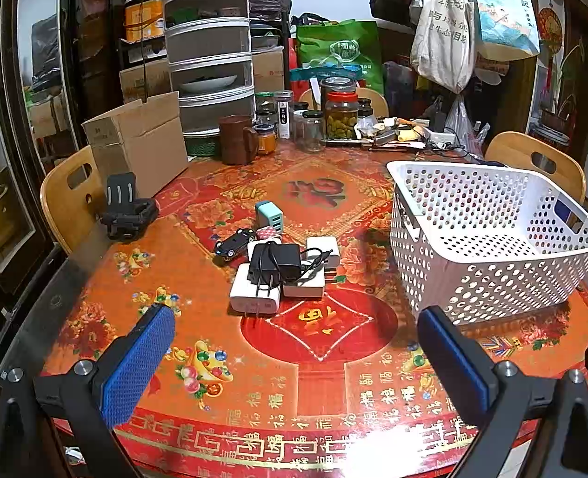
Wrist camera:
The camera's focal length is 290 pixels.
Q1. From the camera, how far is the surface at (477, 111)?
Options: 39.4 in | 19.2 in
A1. 39.4 in

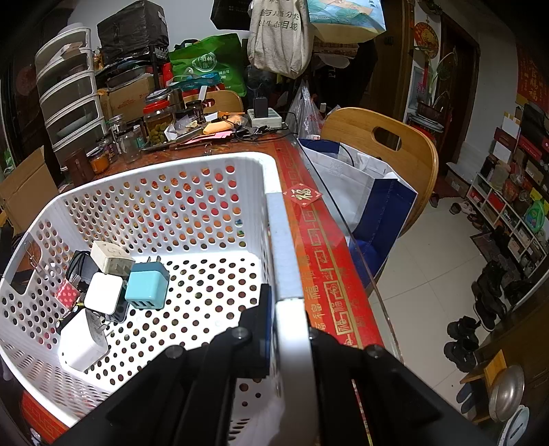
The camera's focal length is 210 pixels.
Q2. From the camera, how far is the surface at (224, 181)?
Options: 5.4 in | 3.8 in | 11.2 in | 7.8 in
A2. 7.8 in

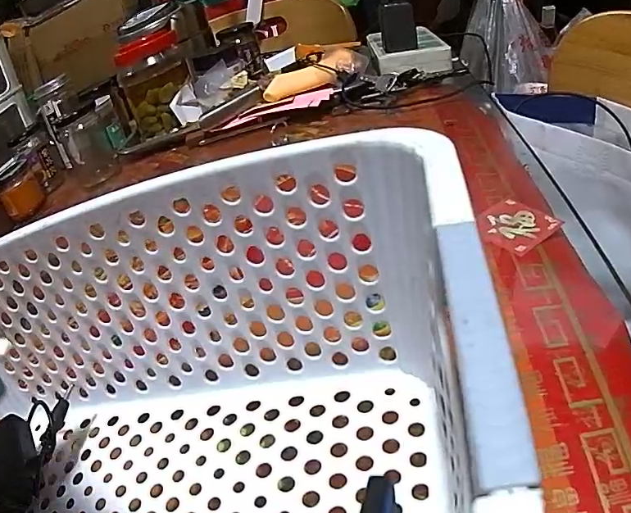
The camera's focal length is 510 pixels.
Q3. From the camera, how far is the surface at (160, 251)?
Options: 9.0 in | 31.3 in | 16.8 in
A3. 9.0 in

